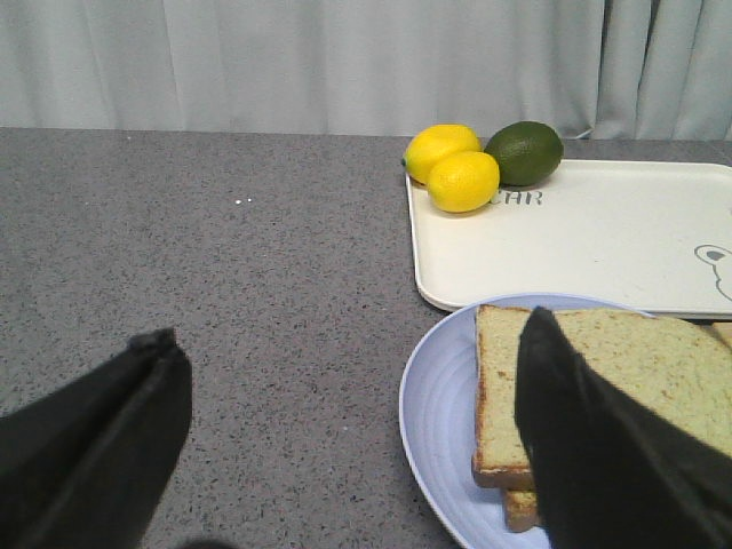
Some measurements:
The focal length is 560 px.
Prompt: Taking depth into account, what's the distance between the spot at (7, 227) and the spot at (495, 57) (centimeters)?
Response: 55.9 cm.

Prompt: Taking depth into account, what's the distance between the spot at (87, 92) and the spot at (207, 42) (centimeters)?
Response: 16.8 cm.

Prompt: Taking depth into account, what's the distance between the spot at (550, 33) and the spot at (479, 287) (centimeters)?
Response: 37.1 cm.

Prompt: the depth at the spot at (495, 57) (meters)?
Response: 0.686 m.

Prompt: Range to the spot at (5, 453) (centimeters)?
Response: 6.5 cm.

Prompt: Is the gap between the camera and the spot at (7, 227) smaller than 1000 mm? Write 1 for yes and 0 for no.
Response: 1

